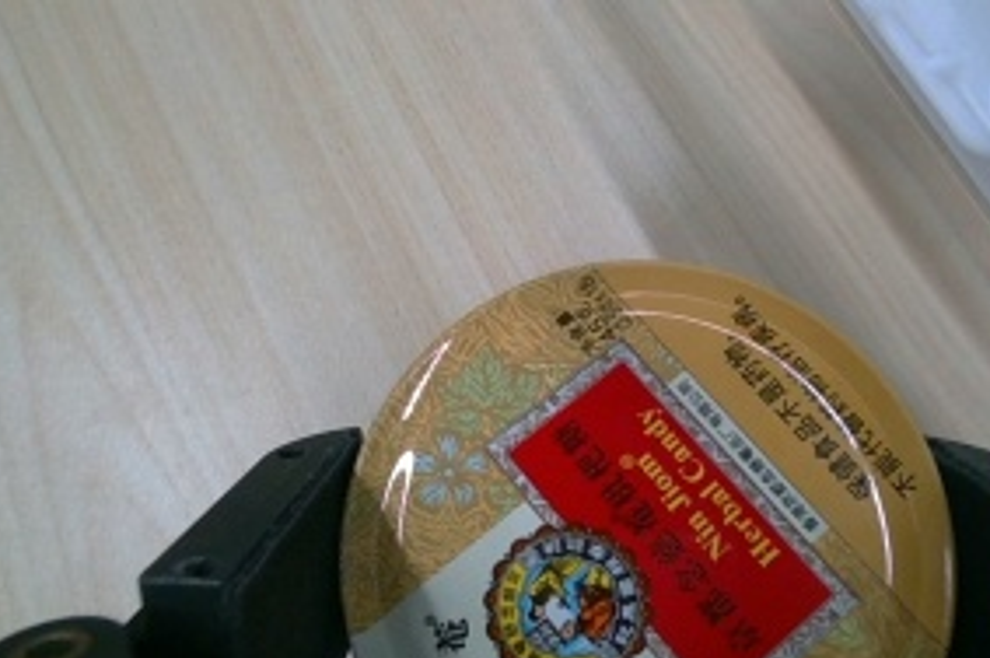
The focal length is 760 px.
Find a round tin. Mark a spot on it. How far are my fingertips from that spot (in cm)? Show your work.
Where the fingertips would meet: pixel (618, 464), depth ≈ 11.2 cm
Round tin: pixel (648, 530), depth ≈ 8.1 cm
Forward = object depth - fingertip depth = 8.1 - 11.2 = -3.1 cm
Right of the fingertips ≈ 0.1 cm
Down from the fingertips ≈ 0.5 cm
Straight-line distance = √(forward² + right² + down²) = √((-3.1)² + 0.1² + 0.5²) = 3.1 cm
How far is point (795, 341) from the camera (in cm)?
8.3
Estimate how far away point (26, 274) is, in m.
0.145
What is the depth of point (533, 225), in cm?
14.6
